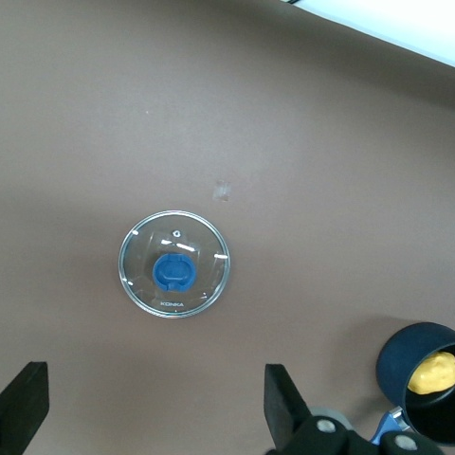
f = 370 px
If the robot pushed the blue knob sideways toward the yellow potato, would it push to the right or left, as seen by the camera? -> Right
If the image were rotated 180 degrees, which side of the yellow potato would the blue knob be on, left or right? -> Right
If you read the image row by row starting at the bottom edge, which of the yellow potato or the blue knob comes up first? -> The yellow potato
